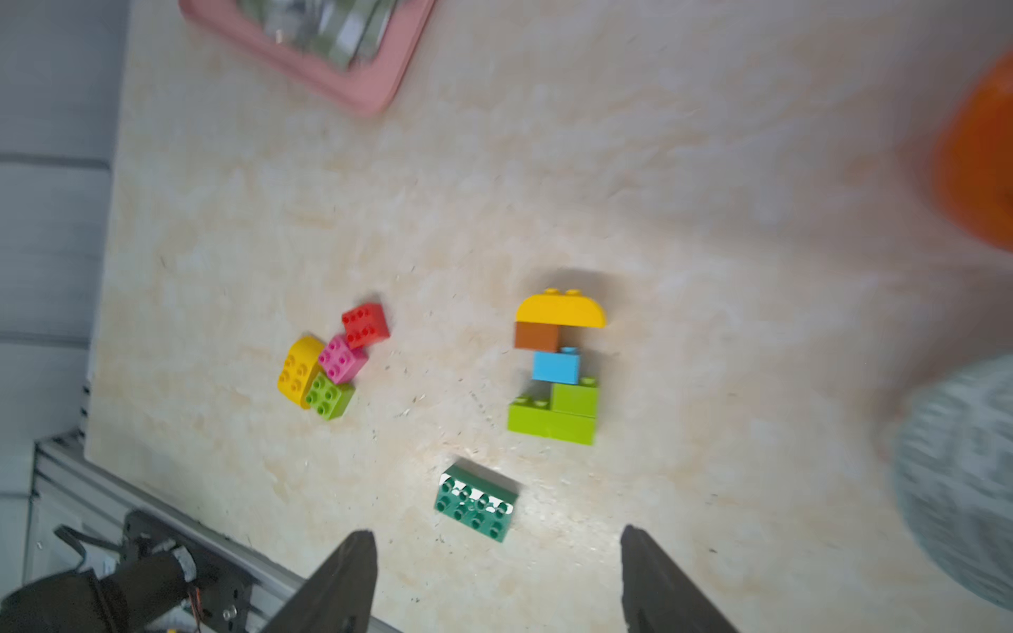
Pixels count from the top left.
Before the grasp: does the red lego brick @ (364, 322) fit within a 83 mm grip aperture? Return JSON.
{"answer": true}
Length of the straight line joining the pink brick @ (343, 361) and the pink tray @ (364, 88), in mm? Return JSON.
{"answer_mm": 238}
